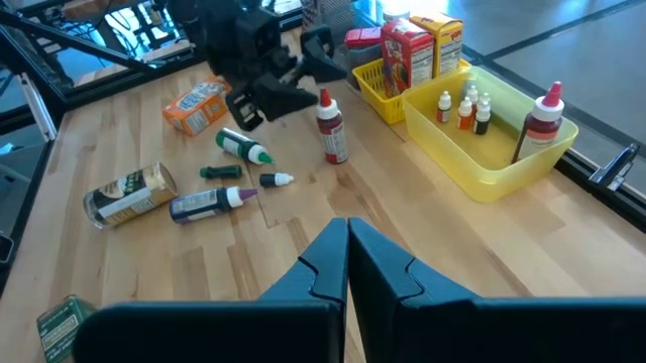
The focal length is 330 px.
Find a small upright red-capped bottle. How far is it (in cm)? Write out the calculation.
Position in the image: (329, 127)
Opposite edges: (318, 128), (343, 124)
Size in pixels = √((343 - 318)² + (128 - 124)²) = 25 px
Real size ≈ 3.4 cm
Depth = focal length × real size / size in pixels = 330 × 3.4 / 25 = 44.9 cm
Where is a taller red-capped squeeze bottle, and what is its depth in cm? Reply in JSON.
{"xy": [543, 120], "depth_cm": 34.8}
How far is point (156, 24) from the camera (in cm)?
81.9
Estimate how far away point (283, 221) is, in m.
0.430
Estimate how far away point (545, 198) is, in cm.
37.9
